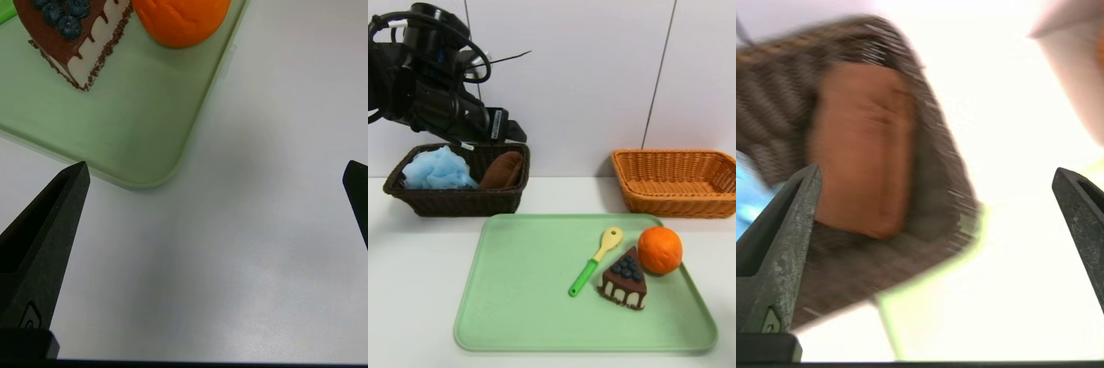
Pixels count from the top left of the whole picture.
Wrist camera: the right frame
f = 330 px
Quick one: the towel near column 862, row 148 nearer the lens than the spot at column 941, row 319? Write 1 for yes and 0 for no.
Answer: 1
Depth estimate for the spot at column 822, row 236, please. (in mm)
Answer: 304
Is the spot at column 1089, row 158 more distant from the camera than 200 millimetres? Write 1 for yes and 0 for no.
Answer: 1
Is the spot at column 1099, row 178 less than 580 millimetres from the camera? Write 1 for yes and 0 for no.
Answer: 1
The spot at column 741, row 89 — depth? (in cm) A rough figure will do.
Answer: 25
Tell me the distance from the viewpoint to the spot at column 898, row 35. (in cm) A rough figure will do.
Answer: 25
